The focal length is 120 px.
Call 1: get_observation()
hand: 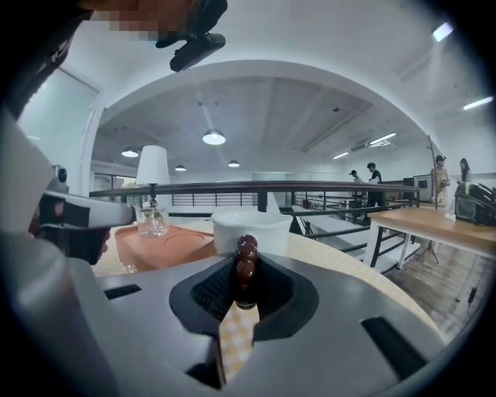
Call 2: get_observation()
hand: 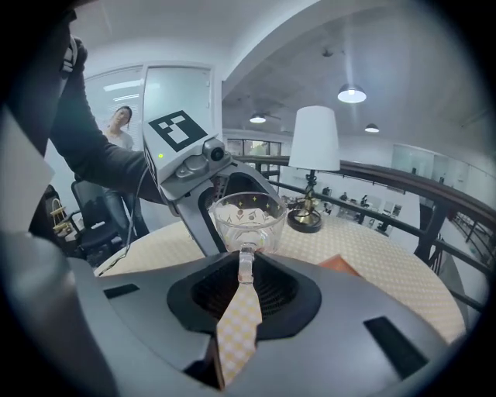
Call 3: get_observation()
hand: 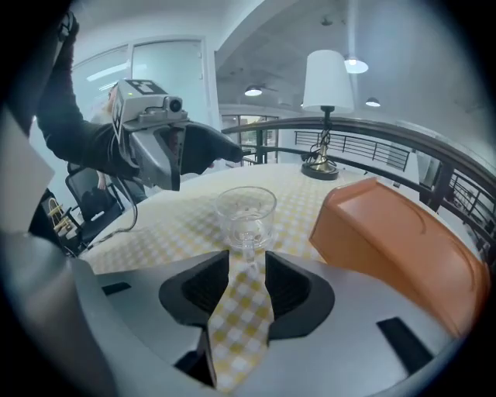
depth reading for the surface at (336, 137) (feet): 13.8
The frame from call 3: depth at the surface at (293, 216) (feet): 0.7
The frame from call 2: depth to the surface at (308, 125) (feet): 0.9
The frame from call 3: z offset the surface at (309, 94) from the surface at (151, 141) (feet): 0.5
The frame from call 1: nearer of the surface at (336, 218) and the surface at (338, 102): surface at (338, 102)
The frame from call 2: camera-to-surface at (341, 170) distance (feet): 1.7
